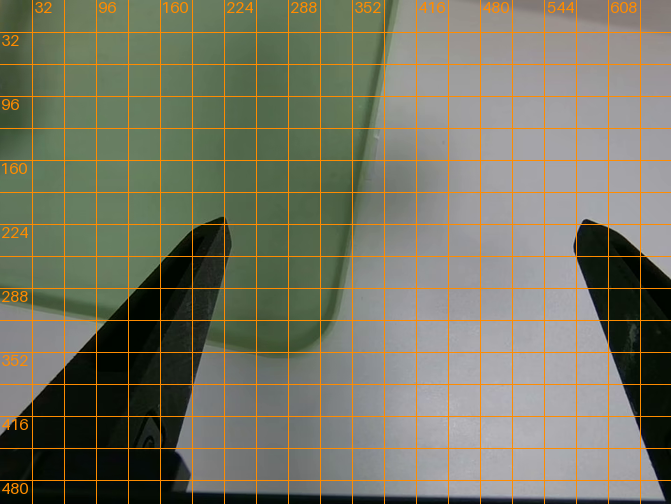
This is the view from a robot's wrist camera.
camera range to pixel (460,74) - 26 centimeters
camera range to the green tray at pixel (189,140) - 27 centimeters
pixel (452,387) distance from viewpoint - 26 centimeters
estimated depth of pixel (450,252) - 26 centimeters
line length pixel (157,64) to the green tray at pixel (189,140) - 5 centimeters
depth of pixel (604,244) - 10 centimeters
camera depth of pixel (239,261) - 27 centimeters
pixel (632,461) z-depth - 25 centimeters
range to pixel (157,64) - 28 centimeters
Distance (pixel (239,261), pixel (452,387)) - 15 centimeters
